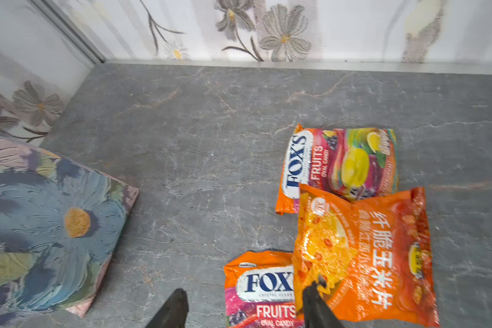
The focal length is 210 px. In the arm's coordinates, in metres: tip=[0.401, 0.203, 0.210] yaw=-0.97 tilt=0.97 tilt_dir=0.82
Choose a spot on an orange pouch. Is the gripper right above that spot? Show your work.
Orange pouch: pixel (365, 253)
Spot straight below the gripper: (289, 296)
Error right in the picture: about 0.085 m
Error up in the picture: about 0.035 m
Picture right, in the arm's axes = (cos(yaw), sin(yaw)) = (cos(-0.97), sin(-0.97)) = (0.565, -0.825)
Picture up, in the arm's axes = (-sin(yaw), cos(yaw)) = (0.825, 0.565)
Move = error right * picture right + error up * picture up = 0.085 * (0.565, -0.825) + 0.035 * (0.825, 0.565) = (0.077, -0.050) m
Goal = tip + move = (0.401, 0.203) + (0.077, -0.050) = (0.478, 0.153) m
Distance to move = sqrt(0.077^2 + (-0.050)^2) = 0.092 m
Lined up (within 0.02 m)? 0.092 >= 0.02, so no
